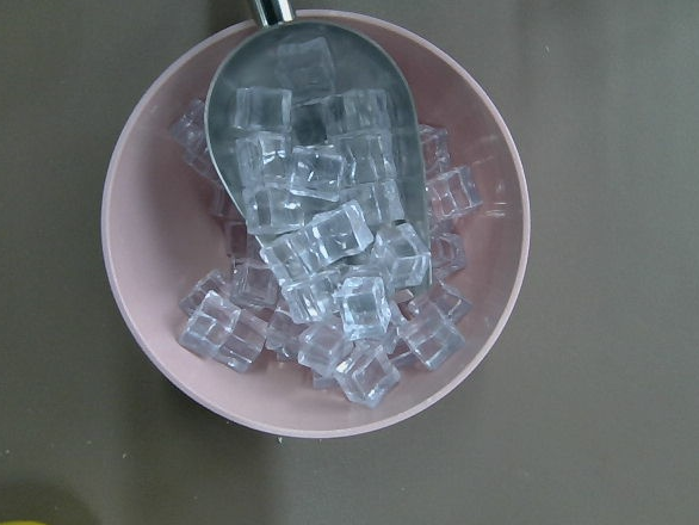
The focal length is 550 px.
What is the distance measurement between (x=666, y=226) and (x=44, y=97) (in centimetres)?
41.2

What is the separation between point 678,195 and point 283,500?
1.069ft

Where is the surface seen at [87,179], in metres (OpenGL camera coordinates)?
(-0.167, 0.053, -0.353)

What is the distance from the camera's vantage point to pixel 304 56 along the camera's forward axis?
0.26 m

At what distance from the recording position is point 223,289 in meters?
0.31

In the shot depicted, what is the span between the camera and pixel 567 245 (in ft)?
1.18

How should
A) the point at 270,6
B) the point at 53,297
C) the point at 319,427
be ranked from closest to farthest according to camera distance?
1. the point at 270,6
2. the point at 319,427
3. the point at 53,297

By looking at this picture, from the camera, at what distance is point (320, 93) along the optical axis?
26.7 cm

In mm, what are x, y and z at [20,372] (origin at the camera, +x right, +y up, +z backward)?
(-209, -70, -352)

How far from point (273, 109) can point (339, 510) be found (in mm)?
253

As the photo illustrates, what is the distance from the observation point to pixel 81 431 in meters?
0.35

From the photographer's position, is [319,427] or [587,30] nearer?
[319,427]

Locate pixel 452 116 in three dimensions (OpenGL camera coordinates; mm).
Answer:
(55, 77, -290)

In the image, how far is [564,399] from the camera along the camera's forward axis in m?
0.36

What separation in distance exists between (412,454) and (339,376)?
0.363ft

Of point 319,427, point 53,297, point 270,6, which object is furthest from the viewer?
point 53,297

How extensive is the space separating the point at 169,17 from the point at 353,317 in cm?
23.6

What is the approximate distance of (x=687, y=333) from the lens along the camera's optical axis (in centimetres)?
36.2

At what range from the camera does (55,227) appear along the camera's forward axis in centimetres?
35.2

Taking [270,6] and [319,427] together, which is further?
[319,427]

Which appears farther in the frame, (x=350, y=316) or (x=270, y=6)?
(x=350, y=316)

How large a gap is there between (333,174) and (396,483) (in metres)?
0.21

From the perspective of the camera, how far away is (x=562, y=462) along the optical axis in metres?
0.36
